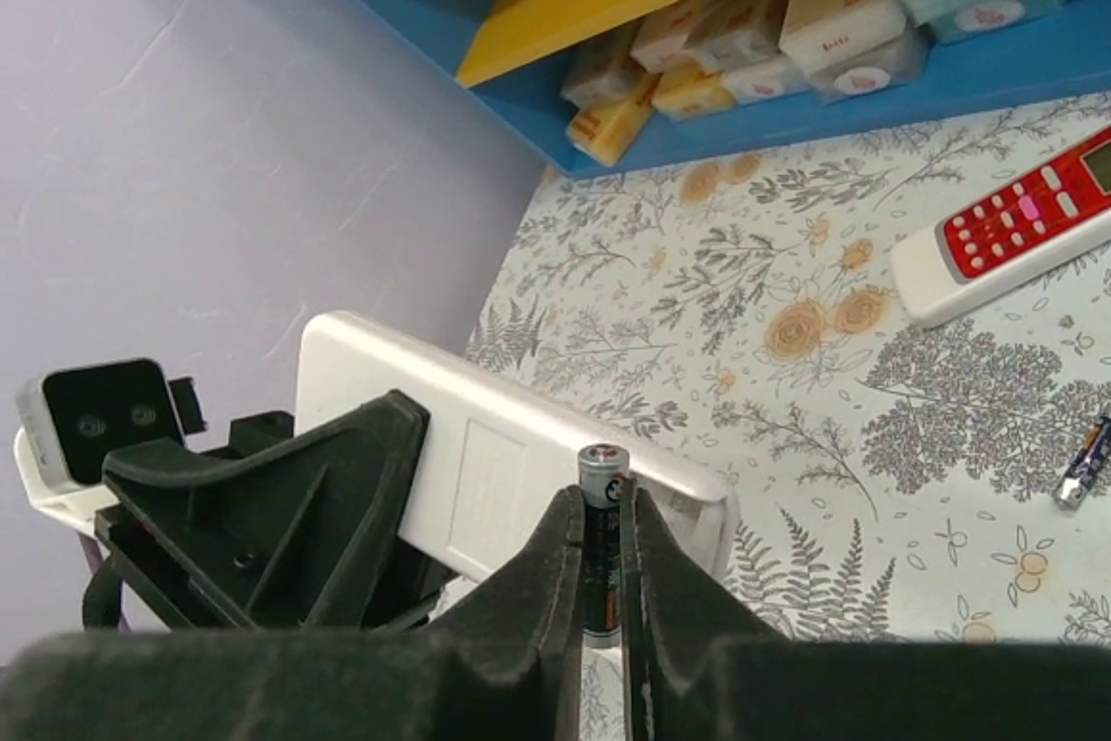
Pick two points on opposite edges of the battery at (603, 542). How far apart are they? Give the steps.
Actual span ≈ 3.7 cm
Edges: (603, 444), (603, 645)
Span in pixels = 645 - 444 = 201 px
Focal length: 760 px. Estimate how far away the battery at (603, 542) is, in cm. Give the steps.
Distance = focal length × actual span / span in pixels = 760 × 3.7 / 201 = 14.0 cm
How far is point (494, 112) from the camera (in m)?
0.642
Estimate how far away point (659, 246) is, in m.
0.569
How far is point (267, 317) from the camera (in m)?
0.639
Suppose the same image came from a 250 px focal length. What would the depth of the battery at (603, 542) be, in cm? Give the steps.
Distance = focal length × actual span / span in pixels = 250 × 3.7 / 201 = 4.6 cm
